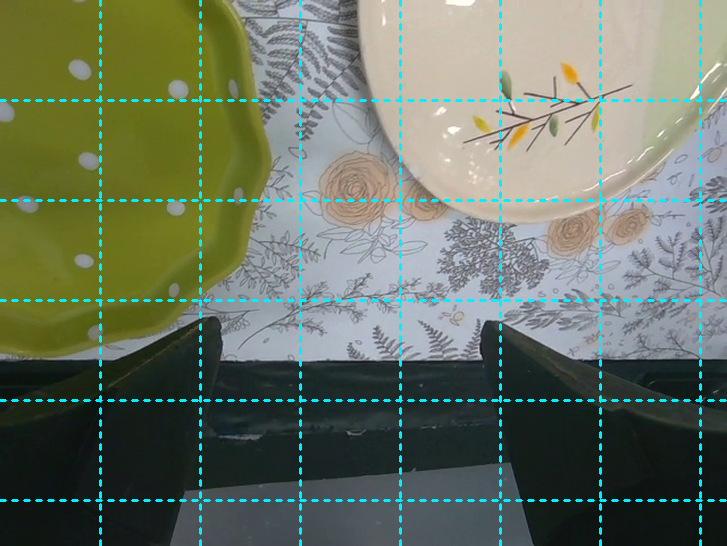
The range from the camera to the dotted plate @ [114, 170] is 184 mm.
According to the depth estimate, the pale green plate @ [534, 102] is 222 mm from the camera.
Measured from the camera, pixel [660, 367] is 392 mm away.
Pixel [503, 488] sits 435 mm from the camera.
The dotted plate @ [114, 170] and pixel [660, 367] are 445 mm apart.
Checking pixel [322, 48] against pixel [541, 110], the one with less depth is pixel [322, 48].
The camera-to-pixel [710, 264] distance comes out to 331 mm.
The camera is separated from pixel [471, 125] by 219 mm.
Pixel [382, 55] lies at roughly 188 mm from the camera.
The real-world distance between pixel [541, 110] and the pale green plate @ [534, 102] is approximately 6 mm.
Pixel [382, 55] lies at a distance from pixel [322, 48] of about 26 mm.
